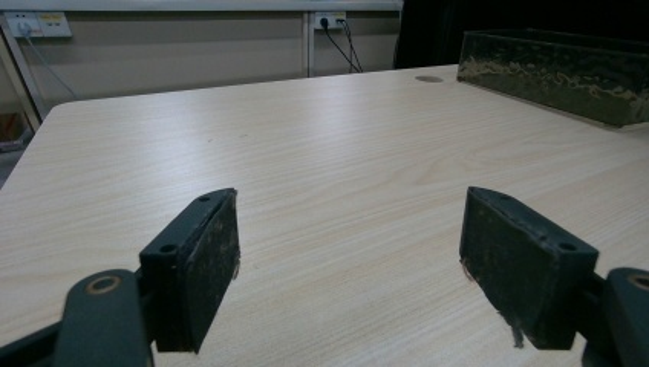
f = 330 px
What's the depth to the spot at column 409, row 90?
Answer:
0.500 m
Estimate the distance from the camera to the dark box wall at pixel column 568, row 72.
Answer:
0.411 m
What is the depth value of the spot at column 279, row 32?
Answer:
1.546 m
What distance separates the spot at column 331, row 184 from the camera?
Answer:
0.261 m
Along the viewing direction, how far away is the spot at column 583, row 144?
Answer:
0.352 m
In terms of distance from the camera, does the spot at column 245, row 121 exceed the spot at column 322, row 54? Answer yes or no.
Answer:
no
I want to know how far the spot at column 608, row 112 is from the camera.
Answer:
0.388 m
